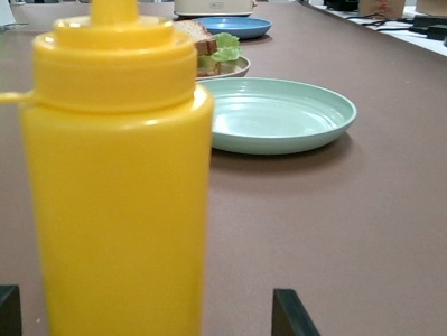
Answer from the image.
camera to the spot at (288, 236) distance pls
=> Roughly 0.288 meters from the viewpoint.
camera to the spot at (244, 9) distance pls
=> Roughly 1.224 meters from the viewpoint.
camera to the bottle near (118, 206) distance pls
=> Roughly 0.091 meters from the viewpoint.
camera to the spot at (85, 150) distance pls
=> Roughly 0.085 meters from the viewpoint.
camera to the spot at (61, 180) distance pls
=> Roughly 0.090 meters from the viewpoint.
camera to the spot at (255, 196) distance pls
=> Roughly 0.332 meters from the viewpoint.
